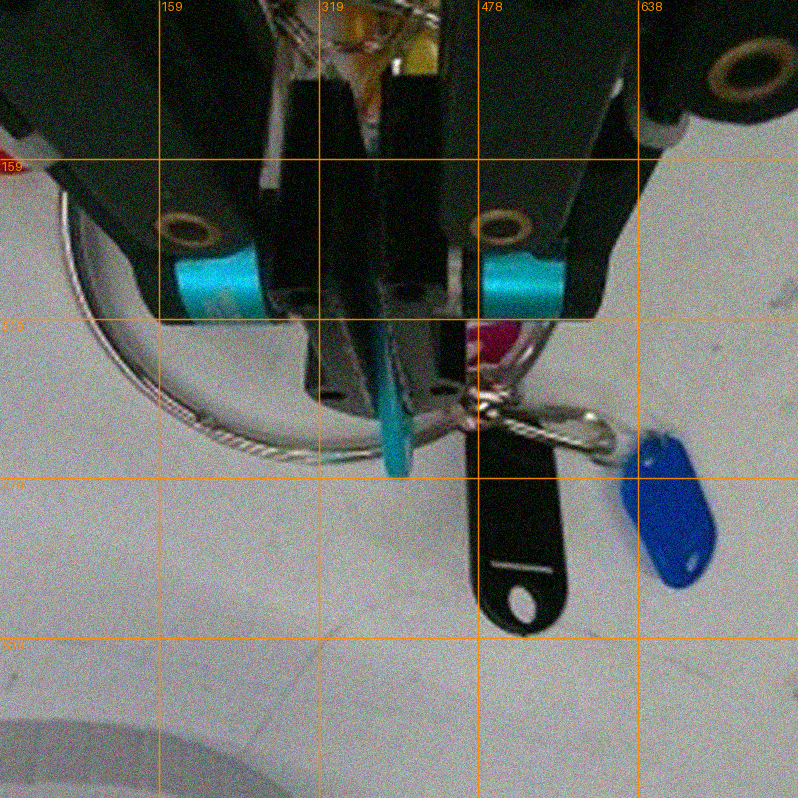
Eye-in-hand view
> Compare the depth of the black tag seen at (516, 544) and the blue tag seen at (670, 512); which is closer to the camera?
The black tag, it seems.
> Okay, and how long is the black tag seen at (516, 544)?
Somewhere around 1.6 inches.
